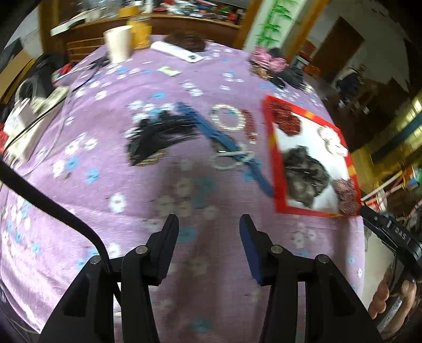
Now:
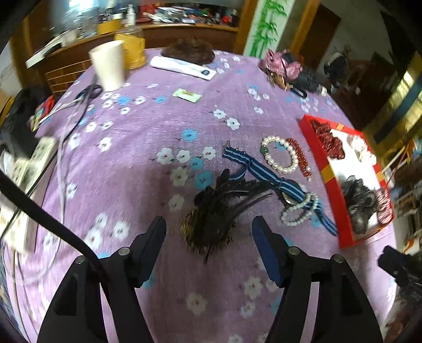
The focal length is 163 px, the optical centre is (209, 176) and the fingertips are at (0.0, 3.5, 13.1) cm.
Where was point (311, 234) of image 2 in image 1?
[240, 184]
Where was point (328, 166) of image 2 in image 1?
[272, 133]
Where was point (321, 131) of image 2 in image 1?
[275, 106]
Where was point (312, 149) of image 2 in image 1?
[266, 122]
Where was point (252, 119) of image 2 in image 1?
[213, 92]
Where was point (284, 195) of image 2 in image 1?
[215, 143]
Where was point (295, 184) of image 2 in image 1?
[230, 138]
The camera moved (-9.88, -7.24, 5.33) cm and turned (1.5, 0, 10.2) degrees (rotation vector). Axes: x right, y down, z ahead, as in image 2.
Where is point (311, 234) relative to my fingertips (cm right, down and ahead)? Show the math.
In image 1: (240, 184)
Lens distortion: too large to triangulate
Estimated depth ≈ 18.5 cm
Right of the camera ≈ 14.2 cm
Down from the camera ≈ 8.1 cm
From the fingertips = (right, down, depth) - fingertips = (14.2, 8.1, 18.5) - (0.0, 3.5, 13.1) = (14.2, 4.6, 5.4) cm
Between the fingers? no
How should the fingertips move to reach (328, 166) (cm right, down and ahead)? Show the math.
In image 1: (272, 133)
Lens distortion: too large to triangulate
Estimated depth ≈ 22.1 cm
Right of the camera ≈ 20.0 cm
Down from the camera ≈ -1.7 cm
From the fingertips = (right, down, depth) - fingertips = (20.0, -1.7, 22.1) - (0.0, 3.5, 13.1) = (20.0, -5.2, 9.0) cm
Between the fingers? no
